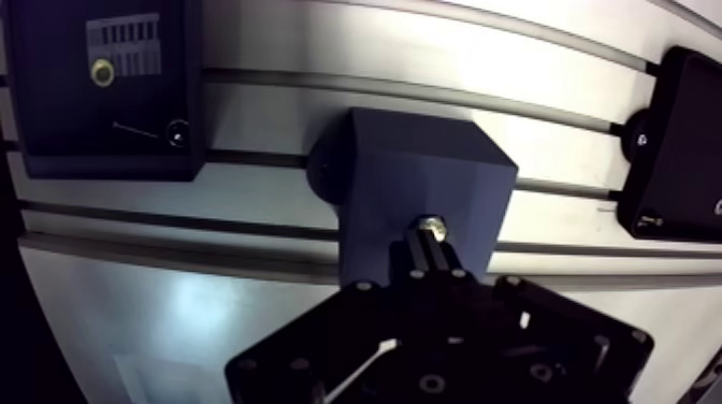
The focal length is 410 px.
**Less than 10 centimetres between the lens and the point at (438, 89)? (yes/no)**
No

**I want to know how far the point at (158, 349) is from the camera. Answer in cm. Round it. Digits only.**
31

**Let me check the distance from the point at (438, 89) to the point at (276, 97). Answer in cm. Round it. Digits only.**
9

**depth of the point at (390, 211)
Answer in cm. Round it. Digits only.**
18

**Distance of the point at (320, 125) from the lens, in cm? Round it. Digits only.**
24

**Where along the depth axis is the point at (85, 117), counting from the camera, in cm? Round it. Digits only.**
21

